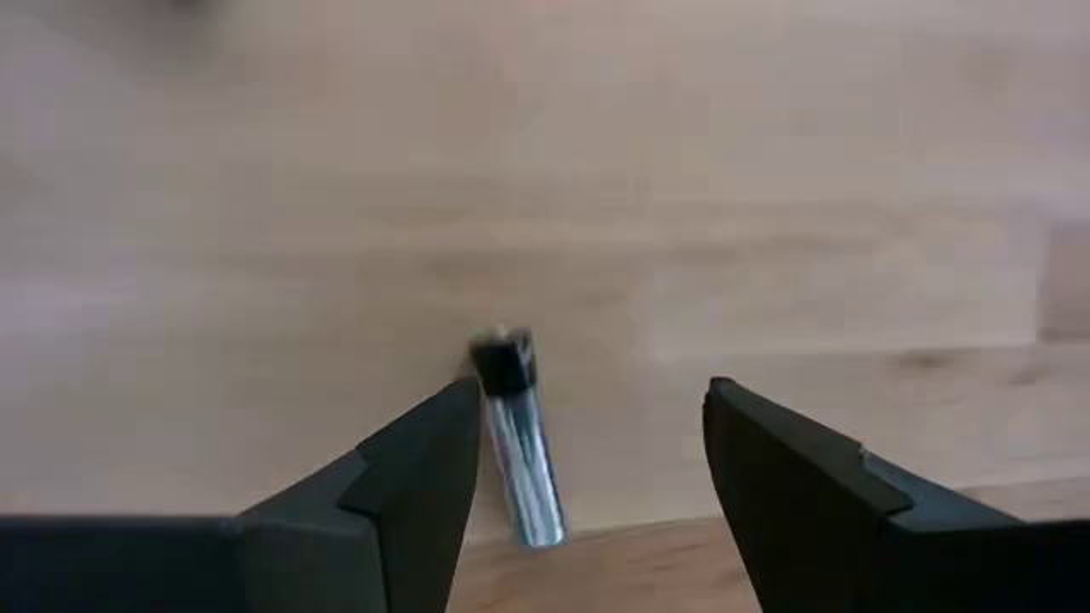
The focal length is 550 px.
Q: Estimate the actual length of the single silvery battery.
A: 5.6 cm
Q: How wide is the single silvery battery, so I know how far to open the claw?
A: 1.2 cm
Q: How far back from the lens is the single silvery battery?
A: 13.5 cm
